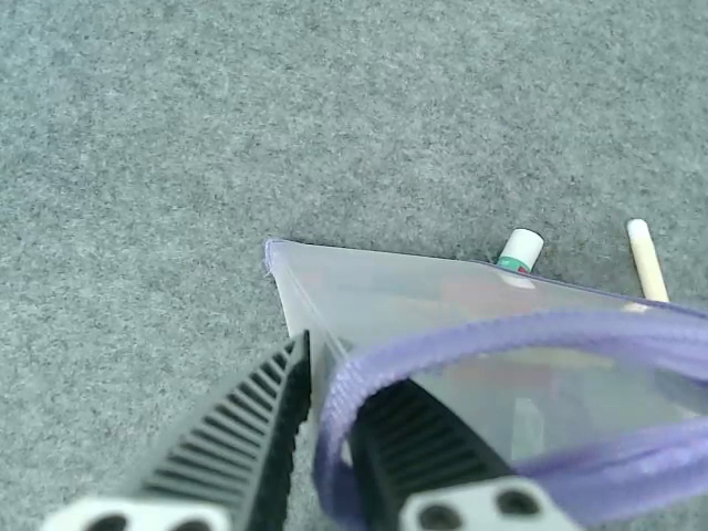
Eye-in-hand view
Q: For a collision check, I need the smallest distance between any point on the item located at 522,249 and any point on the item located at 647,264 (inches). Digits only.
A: 2.7
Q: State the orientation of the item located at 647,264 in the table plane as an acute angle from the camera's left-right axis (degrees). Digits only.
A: 81
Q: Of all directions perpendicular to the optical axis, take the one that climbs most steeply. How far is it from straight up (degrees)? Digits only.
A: 76
